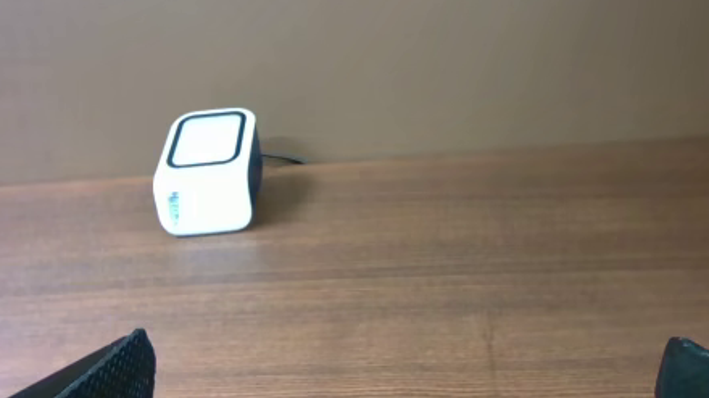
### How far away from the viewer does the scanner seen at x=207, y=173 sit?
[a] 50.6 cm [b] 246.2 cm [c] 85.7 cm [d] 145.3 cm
[a] 50.6 cm

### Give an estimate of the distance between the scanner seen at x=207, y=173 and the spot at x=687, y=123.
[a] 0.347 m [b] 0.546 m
[b] 0.546 m

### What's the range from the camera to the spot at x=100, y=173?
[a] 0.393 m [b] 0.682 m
[b] 0.682 m

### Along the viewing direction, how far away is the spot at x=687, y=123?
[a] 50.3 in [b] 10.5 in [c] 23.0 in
[c] 23.0 in

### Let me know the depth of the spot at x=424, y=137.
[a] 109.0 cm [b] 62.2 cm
[b] 62.2 cm

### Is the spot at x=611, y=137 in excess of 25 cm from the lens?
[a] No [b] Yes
[b] Yes

